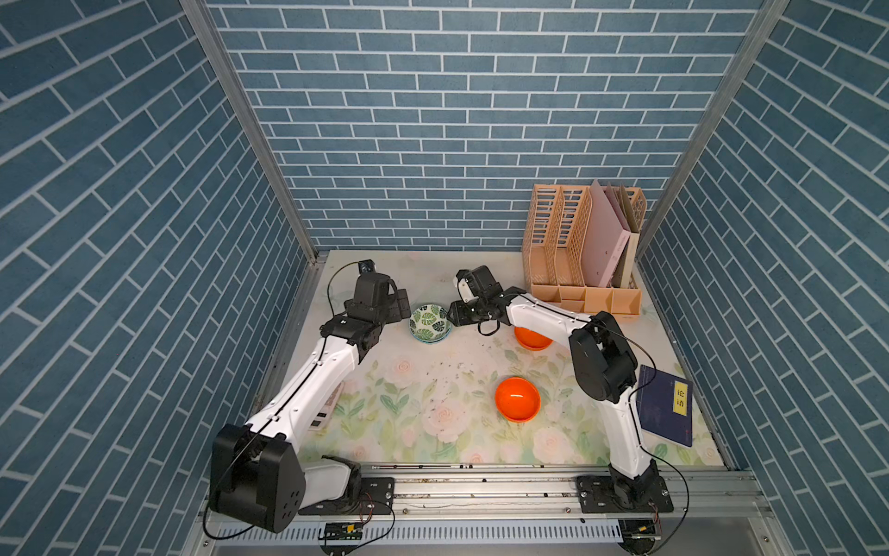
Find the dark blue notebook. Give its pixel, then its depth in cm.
(669, 402), 89.2 cm
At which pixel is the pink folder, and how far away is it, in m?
(607, 238), 0.909 m
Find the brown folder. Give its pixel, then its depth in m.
(623, 277), 0.991 m
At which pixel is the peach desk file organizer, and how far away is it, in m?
(639, 201), 1.045 m
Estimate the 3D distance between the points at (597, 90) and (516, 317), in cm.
60.7
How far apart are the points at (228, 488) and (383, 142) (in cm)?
83.8
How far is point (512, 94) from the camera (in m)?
0.849
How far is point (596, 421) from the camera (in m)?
0.863
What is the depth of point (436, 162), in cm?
99.8
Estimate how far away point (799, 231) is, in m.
0.667
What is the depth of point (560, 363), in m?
0.971
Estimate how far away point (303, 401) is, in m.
0.460
